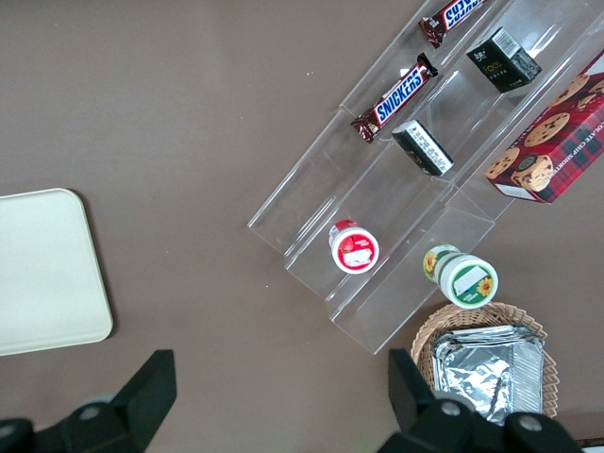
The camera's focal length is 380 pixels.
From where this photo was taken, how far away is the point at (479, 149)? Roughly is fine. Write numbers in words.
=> five hundred ten millimetres
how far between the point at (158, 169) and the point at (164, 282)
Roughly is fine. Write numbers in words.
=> one hundred eighty-three millimetres
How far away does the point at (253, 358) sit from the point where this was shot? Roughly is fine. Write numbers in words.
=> six hundred thirty-seven millimetres
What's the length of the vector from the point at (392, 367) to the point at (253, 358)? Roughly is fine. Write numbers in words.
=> five hundred fifty-one millimetres
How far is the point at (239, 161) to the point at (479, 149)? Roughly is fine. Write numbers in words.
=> three hundred forty-six millimetres
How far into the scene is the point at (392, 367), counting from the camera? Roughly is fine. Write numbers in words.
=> one hundred thirty-one millimetres
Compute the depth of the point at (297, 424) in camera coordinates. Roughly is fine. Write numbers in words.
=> six hundred sixty-two millimetres
